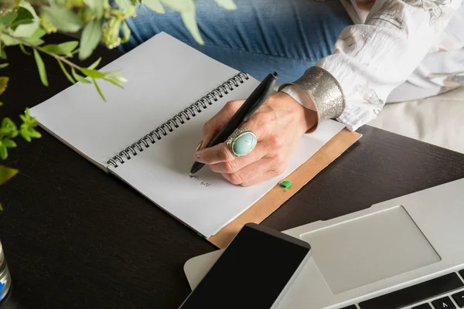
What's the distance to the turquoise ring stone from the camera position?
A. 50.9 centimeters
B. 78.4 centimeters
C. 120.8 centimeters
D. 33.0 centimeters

B

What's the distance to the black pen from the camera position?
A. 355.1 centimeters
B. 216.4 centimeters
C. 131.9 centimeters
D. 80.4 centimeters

D

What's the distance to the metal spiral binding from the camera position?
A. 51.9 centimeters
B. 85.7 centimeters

B

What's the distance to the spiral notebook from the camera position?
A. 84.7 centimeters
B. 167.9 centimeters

A

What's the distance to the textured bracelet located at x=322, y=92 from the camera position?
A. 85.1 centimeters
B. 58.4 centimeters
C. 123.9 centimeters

A

